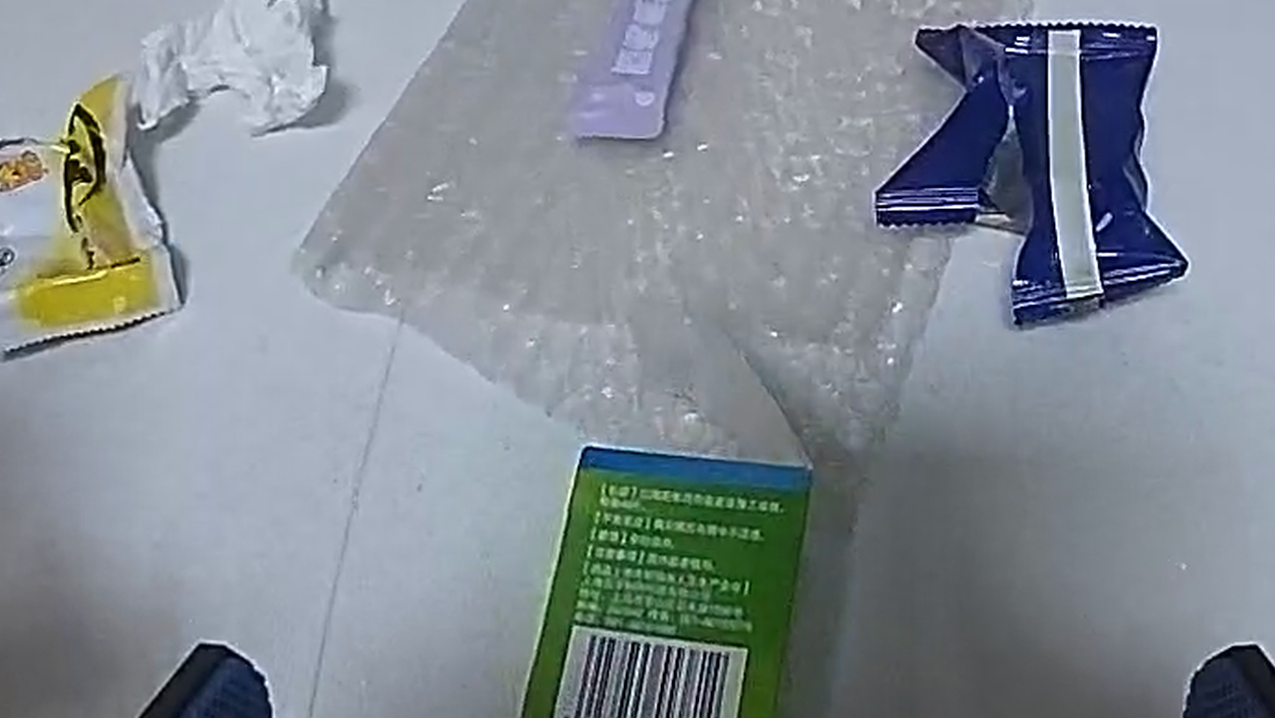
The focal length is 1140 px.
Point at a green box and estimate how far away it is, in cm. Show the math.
Position in the image: (667, 652)
Endpoints: (540, 631), (783, 666)
Size in pixels = sqrt((783 - 540)**2 + (666 - 631)**2) = 246 px
Actual size ~ 4.6 cm
Depth = focal length * actual size / size in pixels = 1140 * 4.6 / 246 = 21.3 cm
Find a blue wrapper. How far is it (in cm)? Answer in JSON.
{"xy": [1054, 163], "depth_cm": 27.4}
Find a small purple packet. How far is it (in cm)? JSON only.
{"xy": [652, 24], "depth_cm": 33.7}
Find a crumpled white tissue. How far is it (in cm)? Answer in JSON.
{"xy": [251, 43], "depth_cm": 35.1}
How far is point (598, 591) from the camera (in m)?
0.212
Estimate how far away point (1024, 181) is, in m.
0.282
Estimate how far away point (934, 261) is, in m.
0.299
